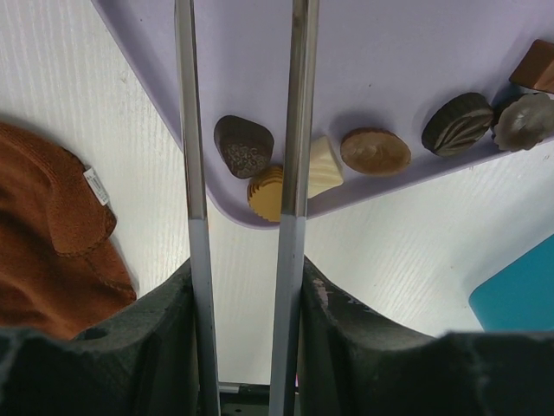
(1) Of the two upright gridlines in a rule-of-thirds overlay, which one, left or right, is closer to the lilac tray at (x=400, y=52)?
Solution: right
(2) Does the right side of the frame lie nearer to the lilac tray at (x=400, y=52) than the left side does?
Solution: yes
